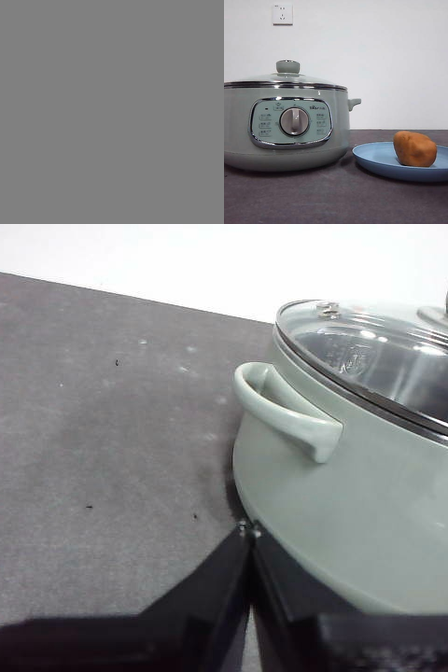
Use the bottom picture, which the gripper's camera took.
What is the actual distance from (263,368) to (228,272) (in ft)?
1.791

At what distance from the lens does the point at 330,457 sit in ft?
0.716

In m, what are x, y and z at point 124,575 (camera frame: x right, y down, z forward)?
(-0.059, 0.076, 0.258)

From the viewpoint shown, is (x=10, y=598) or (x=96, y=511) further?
(x=96, y=511)

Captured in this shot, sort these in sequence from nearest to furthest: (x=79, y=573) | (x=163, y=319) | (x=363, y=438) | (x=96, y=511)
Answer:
(x=363, y=438)
(x=79, y=573)
(x=96, y=511)
(x=163, y=319)

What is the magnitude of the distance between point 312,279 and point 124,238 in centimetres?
32.8

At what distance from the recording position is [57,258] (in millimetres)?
692

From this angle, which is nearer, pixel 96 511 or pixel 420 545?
pixel 420 545

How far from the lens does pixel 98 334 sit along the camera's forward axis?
55.6 cm

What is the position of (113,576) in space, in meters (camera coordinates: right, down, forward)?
(-0.065, 0.076, 0.256)

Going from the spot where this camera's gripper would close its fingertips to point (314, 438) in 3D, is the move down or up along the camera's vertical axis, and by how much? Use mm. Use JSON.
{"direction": "up", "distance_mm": 31}

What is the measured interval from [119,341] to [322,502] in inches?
15.94

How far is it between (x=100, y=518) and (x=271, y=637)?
0.728 feet

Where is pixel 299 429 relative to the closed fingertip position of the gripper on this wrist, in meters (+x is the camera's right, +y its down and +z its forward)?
(0.029, -0.036, 0.076)

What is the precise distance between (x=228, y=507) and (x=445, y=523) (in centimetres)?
16.3

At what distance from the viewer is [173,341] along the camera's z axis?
59.4cm

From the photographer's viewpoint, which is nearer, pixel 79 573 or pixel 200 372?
pixel 79 573

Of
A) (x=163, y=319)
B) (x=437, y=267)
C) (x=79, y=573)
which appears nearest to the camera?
(x=79, y=573)

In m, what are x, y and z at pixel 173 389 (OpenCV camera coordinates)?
(-0.055, -0.065, 0.472)

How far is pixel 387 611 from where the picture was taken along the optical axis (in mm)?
234

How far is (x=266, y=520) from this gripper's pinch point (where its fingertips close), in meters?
0.142

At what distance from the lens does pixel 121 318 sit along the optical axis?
0.629 metres

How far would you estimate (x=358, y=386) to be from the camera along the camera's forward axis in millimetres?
202

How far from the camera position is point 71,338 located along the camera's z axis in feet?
1.726

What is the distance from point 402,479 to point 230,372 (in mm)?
370

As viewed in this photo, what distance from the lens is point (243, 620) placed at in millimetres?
114

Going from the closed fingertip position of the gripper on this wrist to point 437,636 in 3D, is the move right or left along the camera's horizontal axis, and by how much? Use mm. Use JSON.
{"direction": "right", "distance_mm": 19}
